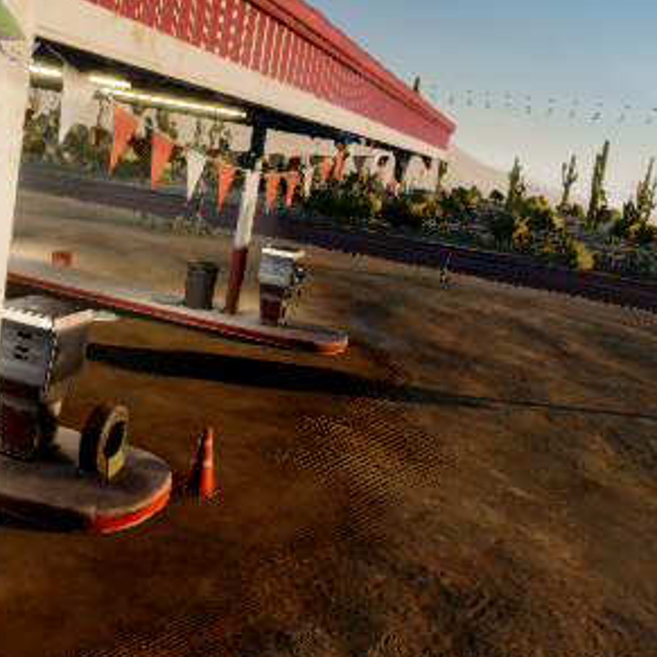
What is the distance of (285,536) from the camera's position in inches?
294

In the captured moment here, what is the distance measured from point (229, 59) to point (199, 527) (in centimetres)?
463

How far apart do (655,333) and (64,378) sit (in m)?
16.7

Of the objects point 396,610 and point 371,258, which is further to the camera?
point 371,258

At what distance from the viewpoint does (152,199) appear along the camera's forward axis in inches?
1236

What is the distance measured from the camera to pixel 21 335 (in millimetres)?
7291

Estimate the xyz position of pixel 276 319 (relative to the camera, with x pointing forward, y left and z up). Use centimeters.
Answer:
(1432, 99, 25)

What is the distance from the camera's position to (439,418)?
11.3 m

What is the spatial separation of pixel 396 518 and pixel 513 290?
15876mm

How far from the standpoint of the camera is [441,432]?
1081 centimetres

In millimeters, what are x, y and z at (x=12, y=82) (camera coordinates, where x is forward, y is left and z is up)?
(2714, 1189, 941)

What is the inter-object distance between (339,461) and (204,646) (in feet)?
12.5

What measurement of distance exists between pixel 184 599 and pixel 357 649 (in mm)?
1474

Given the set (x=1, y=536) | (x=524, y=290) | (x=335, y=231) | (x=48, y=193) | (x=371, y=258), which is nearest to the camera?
(x=1, y=536)

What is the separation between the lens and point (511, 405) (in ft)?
40.9

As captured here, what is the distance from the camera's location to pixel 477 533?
801 cm

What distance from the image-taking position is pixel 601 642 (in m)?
6.48

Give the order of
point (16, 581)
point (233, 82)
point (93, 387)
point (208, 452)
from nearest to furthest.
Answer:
point (233, 82) → point (16, 581) → point (208, 452) → point (93, 387)

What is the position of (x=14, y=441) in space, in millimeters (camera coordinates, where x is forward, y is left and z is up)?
(7613, 3132, -1083)

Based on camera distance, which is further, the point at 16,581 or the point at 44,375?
the point at 44,375

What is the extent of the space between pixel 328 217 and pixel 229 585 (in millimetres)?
30961

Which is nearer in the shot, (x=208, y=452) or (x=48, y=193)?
(x=208, y=452)

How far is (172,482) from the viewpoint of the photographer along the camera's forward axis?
8.09 metres
